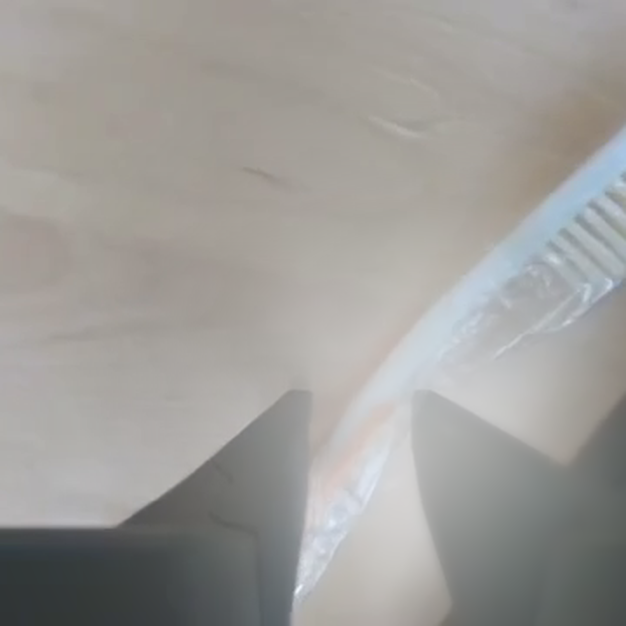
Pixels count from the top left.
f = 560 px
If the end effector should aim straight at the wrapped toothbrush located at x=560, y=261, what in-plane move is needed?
3.1 cm right, 3.2 cm up
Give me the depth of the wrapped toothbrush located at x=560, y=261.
About 8.9 cm
